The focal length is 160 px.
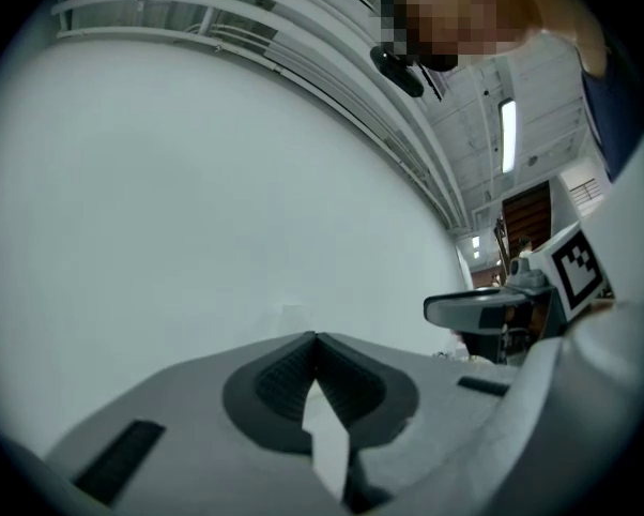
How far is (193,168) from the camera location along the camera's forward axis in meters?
0.32

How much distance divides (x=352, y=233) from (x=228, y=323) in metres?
0.54

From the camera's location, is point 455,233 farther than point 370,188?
Yes

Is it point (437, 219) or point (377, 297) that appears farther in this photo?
point (437, 219)

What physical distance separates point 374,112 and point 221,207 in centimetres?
141.0

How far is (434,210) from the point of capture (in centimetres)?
234.0

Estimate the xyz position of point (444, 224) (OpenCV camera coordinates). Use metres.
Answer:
(2.444, -0.657, 2.740)

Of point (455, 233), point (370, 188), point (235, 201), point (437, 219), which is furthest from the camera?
point (455, 233)

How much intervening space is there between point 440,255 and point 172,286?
2.23 m

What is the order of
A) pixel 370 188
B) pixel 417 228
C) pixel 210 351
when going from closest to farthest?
1. pixel 210 351
2. pixel 370 188
3. pixel 417 228

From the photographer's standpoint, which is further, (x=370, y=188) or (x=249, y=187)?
(x=370, y=188)

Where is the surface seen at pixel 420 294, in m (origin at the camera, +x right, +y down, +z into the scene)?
(0.660, 0.250, 0.974)

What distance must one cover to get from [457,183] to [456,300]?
276.4cm

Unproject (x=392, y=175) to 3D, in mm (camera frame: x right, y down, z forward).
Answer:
(652, -765, 1325)

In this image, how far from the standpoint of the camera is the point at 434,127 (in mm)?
1163

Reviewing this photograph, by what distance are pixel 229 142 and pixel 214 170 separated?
0.468 feet

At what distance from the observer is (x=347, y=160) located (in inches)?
33.44

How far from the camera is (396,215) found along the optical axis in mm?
1058

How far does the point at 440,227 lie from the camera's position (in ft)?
7.32

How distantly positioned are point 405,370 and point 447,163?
2.19 meters

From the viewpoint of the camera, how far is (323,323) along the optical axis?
0.45m

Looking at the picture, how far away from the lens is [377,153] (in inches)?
50.24

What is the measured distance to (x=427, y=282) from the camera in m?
1.12
